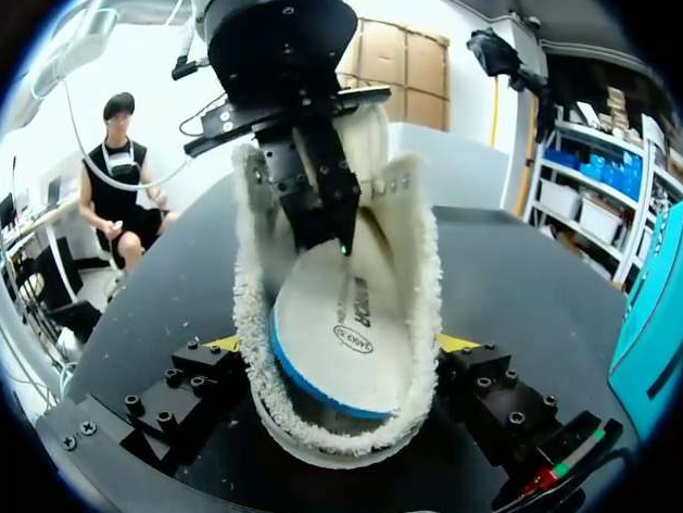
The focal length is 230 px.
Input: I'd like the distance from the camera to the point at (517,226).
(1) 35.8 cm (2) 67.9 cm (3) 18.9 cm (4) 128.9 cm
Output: (1)
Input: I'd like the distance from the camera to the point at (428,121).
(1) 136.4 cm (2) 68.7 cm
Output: (1)
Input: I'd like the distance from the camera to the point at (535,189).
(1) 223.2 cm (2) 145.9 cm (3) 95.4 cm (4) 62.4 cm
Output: (2)
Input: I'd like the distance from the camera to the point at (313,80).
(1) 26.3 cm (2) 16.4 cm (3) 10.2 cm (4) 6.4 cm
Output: (3)
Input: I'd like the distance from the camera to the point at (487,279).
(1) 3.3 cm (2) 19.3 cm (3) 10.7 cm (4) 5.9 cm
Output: (2)
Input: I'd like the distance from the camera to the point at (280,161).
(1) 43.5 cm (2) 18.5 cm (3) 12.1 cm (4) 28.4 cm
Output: (3)
